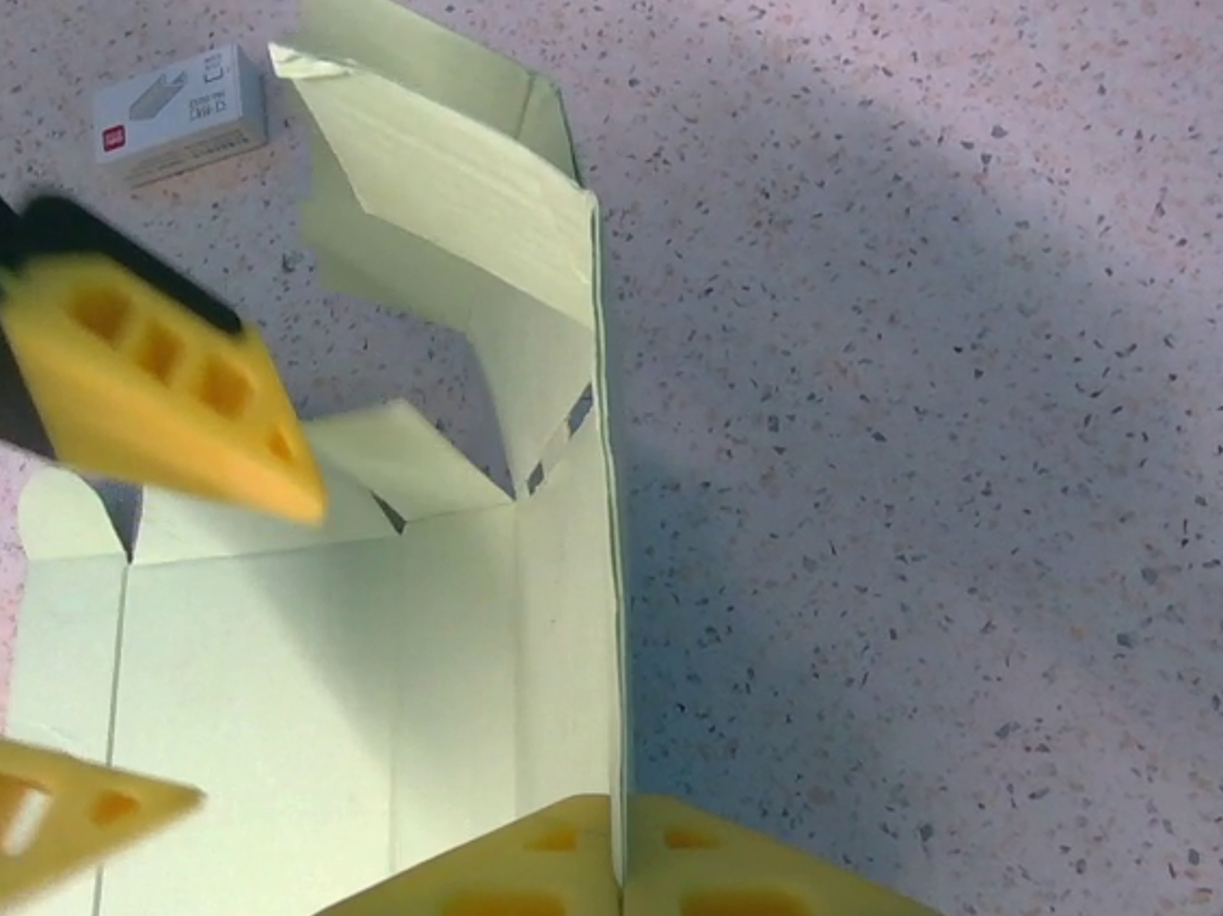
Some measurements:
Tell me how wide the small white printed scrap is.
Answer: Roughly 3.4 cm.
What's the end-to-end length of the small white printed scrap?
Answer: Roughly 6.1 cm.
In this image, which is closer: the paper box or the small white printed scrap?
Answer: The paper box.
